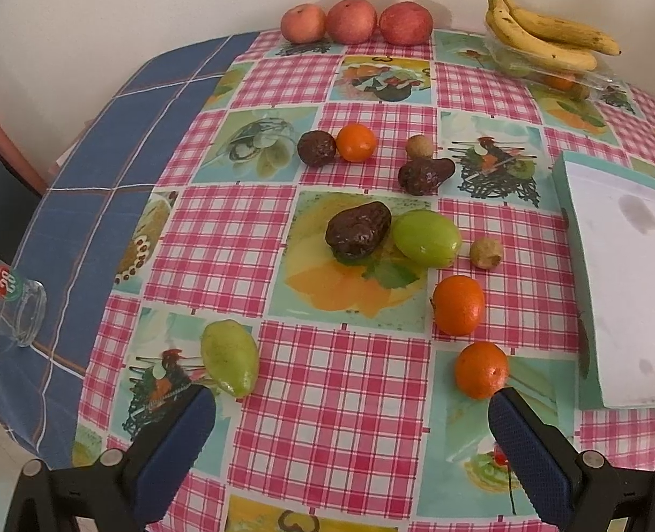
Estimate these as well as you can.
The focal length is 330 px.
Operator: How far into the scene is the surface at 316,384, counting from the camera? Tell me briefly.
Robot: Its depth is about 20.8 cm.
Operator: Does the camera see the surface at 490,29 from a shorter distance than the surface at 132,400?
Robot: no
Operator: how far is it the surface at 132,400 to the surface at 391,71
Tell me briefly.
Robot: Just about 43.8 cm.
